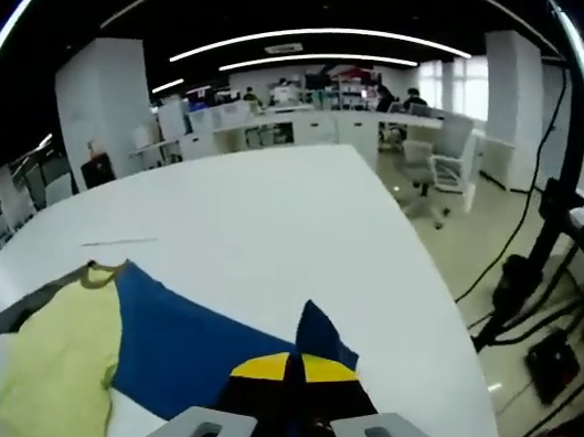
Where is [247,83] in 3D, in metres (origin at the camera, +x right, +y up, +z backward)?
(-1.008, 3.224, -4.805)

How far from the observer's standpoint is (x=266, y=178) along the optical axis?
58.6cm

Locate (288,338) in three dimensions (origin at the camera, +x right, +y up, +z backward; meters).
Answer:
(-0.003, -0.110, -0.195)

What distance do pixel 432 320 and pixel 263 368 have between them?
191 mm

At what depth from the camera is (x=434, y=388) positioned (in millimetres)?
123

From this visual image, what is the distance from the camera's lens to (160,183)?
693 mm

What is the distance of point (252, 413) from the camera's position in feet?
0.179

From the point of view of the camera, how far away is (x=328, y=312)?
0.716 feet

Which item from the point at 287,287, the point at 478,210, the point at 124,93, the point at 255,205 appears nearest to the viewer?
the point at 287,287

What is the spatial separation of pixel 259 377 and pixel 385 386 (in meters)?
0.127

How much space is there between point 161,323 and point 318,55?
5.805 metres

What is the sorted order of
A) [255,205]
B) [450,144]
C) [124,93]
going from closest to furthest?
[255,205]
[450,144]
[124,93]

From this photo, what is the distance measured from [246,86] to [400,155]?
3.788 meters

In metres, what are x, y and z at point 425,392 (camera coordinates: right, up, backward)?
(0.107, -0.131, -0.122)

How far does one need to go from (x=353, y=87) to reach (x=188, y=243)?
15.892 feet

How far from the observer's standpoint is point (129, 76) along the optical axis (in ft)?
7.474

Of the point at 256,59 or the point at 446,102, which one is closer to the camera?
the point at 446,102

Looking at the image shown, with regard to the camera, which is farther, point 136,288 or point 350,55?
point 350,55

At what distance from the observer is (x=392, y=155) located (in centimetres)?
323.8

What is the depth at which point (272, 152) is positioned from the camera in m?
0.830

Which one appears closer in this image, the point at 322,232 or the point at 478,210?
the point at 322,232

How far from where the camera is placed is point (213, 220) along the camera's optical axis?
419 millimetres

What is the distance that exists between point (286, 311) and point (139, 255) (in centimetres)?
28.7
